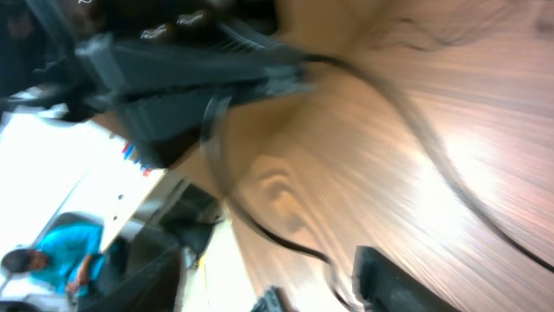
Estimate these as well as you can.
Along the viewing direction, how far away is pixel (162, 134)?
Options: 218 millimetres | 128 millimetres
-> 128 millimetres
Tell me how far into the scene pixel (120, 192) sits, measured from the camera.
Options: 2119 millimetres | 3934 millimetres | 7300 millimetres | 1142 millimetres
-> 2119 millimetres
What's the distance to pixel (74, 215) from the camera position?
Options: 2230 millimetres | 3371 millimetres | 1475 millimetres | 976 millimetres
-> 2230 millimetres
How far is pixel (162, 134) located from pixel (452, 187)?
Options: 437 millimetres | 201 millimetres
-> 437 millimetres
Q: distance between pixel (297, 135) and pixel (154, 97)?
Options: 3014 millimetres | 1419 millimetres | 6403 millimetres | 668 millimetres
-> 668 millimetres
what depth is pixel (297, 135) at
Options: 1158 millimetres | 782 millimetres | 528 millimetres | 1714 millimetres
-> 782 millimetres
